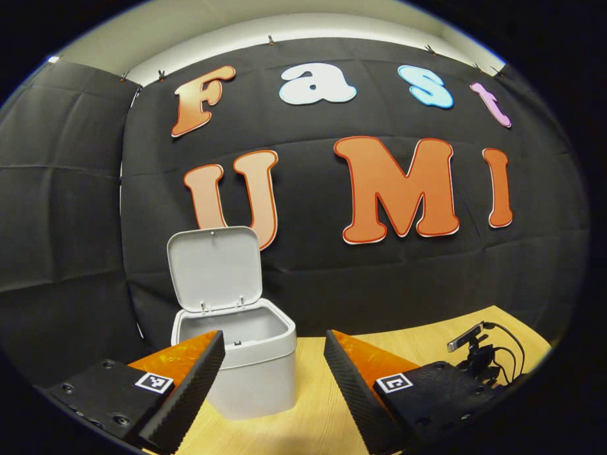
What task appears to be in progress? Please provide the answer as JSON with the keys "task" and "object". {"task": "possibly opening, closing or using a lidded bin", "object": "small light-coloured bin with its lid raised"}
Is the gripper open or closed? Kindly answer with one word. Open
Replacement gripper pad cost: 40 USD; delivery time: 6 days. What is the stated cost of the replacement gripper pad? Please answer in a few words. 40 USD
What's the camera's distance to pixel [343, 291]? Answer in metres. Approx. 0.634 m
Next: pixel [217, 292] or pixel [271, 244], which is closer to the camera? Pixel [217, 292]
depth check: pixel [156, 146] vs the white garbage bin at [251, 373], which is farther Pixel [156, 146]
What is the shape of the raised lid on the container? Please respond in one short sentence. The lid is roughly square with rounded corners.
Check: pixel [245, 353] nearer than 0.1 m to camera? No
